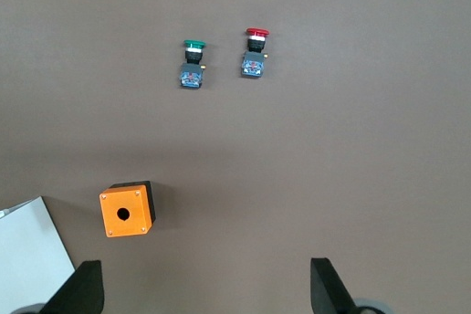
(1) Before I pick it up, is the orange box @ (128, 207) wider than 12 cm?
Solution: no
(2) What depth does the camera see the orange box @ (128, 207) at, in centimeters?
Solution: 60.0 cm
